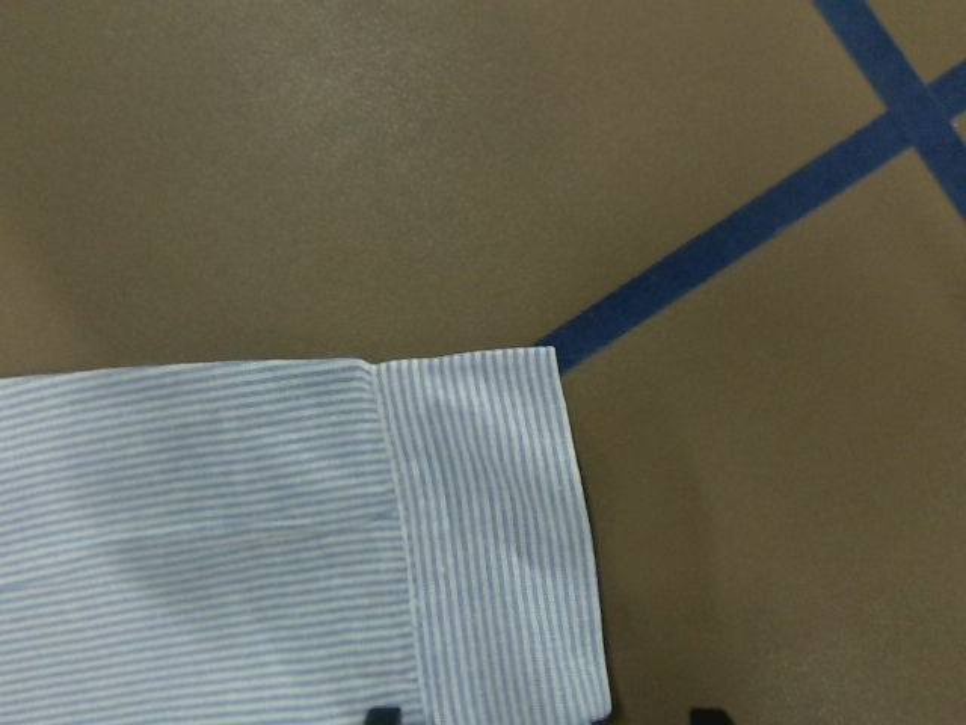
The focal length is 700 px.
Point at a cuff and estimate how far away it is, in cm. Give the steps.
Location: (483, 529)
Opposite edges: (411, 554), (591, 529)
Size in pixels = sqrt((591 - 411)^2 + (554 - 529)^2) = 182 px
Actual size: about 4.3 cm
Depth = focal length * actual size / size in pixels = 700 * 4.3 / 182 = 16.5 cm
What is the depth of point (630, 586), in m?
0.17
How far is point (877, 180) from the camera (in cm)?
16.3
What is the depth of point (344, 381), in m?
0.17
